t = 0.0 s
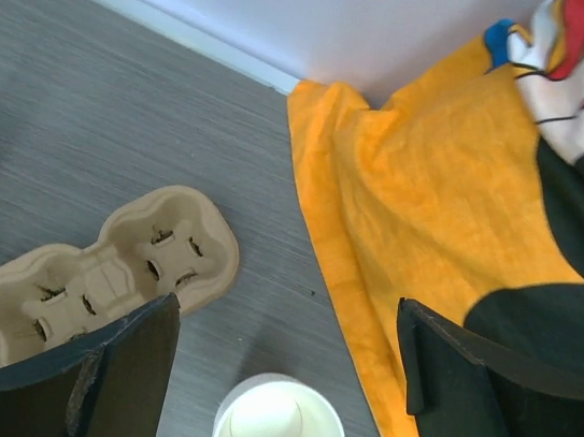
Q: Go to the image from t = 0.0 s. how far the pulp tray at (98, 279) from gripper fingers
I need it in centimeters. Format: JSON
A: {"estimate_cm": 24.6}
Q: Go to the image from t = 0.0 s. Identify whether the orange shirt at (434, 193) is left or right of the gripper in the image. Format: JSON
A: {"estimate": "right"}
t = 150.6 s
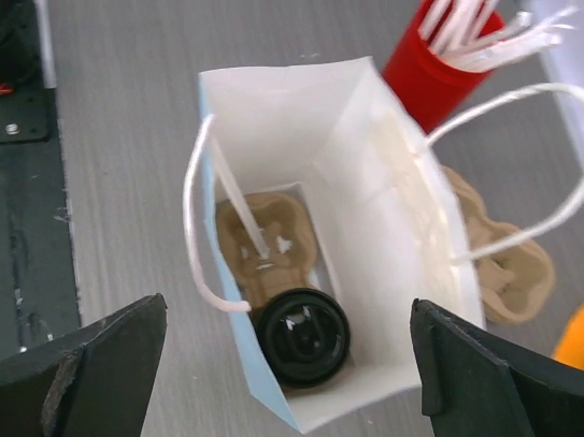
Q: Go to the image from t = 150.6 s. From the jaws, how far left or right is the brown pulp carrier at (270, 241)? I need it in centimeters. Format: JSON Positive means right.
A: {"right_cm": -2.6}
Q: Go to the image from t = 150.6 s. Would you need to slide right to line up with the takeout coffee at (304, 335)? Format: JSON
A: {"estimate": true}
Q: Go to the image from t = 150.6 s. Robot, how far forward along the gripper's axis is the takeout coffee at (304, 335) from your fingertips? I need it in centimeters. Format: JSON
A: {"estimate_cm": 10.0}
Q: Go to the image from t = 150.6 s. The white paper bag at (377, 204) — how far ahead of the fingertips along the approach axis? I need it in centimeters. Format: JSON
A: {"estimate_cm": 17.1}
